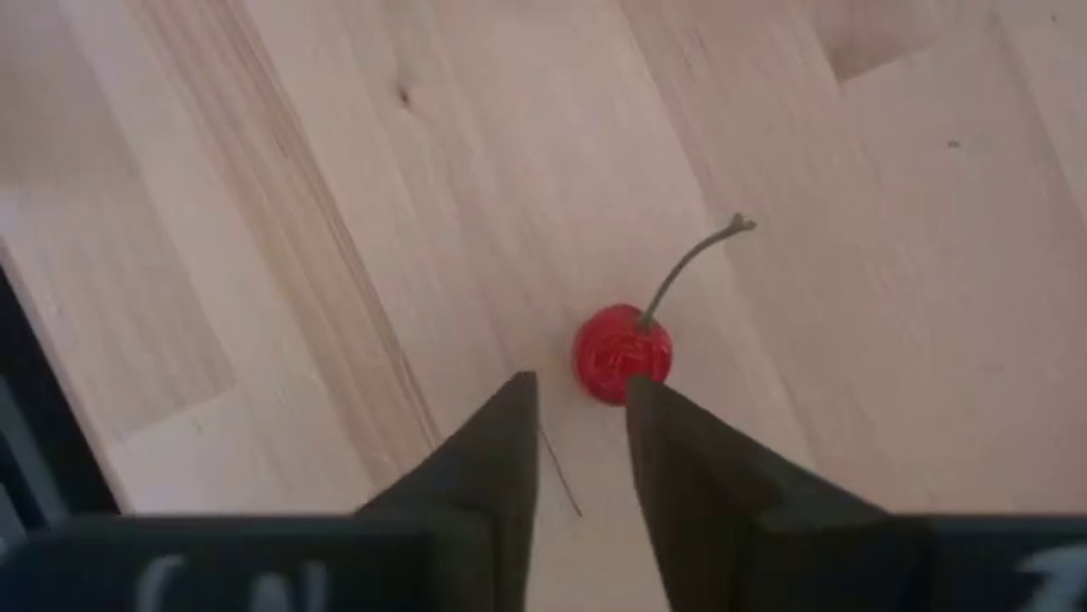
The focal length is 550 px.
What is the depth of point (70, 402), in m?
0.163
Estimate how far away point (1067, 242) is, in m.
0.154
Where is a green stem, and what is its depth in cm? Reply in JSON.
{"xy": [741, 223], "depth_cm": 15.5}
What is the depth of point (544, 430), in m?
0.159
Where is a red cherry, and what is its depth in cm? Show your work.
Location: (620, 347)
Opposite edges: (577, 377), (661, 328)
Apparent size = √((661 - 577)² + (377 - 328)²) = 97 px
True size ≈ 2.6 cm
Distance = focal length · true size / apparent size = 550 · 2.6 / 97 = 14.7 cm
